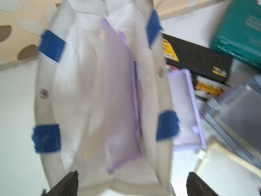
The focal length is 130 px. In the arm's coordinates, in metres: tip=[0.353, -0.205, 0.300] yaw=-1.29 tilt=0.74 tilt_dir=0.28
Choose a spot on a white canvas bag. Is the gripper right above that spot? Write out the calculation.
White canvas bag: pixel (40, 116)
Where the gripper would land: (132, 153)
Gap right in the image ≈ -0.129 m
Gap up in the image ≈ 0.060 m
Image right, in the arm's axes = (cos(yaw), sin(yaw)) = (cos(-1.29), sin(-1.29)) = (0.277, -0.961)
Image up, in the arm's axes = (-sin(yaw), cos(yaw)) = (0.961, 0.277)
Move = gap right * image right + gap up * image up = -0.129 * (0.277, -0.961) + 0.060 * (0.961, 0.277) = (0.022, 0.141) m
Goal = tip + move = (0.353, -0.205) + (0.022, 0.141) = (0.375, -0.064) m
Length of the move = sqrt(0.022^2 + 0.141^2) = 0.143 m
Lined up (within 0.02 m)? 0.143 >= 0.02, so no
